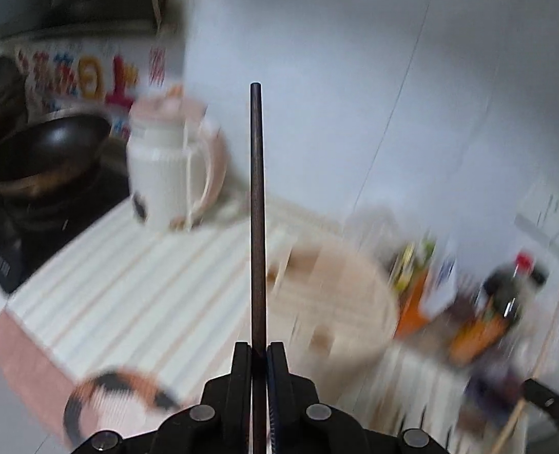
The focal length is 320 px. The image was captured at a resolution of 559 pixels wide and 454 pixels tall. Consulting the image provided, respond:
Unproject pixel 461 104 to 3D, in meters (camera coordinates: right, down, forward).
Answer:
(0.263, -0.185, 0.379)

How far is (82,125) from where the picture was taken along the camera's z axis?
60.1 centimetres

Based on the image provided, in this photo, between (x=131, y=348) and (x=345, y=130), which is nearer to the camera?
(x=131, y=348)

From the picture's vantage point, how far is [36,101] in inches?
31.96

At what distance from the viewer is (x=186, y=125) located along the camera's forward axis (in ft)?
1.470

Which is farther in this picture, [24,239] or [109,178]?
[109,178]

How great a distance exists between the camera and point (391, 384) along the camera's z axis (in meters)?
0.423

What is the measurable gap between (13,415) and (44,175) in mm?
393

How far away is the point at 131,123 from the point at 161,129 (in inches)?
2.40

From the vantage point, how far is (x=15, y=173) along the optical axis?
20.34 inches

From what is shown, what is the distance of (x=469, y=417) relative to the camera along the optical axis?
39.3 cm

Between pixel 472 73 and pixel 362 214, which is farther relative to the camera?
pixel 362 214

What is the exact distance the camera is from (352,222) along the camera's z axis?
1.853 ft

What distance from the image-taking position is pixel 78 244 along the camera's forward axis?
50.3 centimetres

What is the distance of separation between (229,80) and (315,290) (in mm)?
422

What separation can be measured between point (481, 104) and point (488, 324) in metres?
0.326

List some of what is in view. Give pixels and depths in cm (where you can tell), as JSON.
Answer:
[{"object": "thin dark round chopstick", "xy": [257, 239]}, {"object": "ribbed beige holder", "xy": [351, 300], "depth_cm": 28.5}]

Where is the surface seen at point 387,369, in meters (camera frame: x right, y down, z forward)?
(0.177, 0.221, 0.442)
